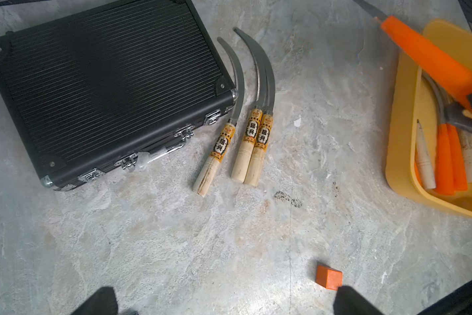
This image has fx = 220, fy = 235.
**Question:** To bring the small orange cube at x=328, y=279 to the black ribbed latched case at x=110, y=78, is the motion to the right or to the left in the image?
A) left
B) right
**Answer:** A

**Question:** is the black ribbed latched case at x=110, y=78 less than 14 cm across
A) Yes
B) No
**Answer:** B

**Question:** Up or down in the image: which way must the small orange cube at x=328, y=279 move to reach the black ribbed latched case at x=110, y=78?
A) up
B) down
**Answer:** A

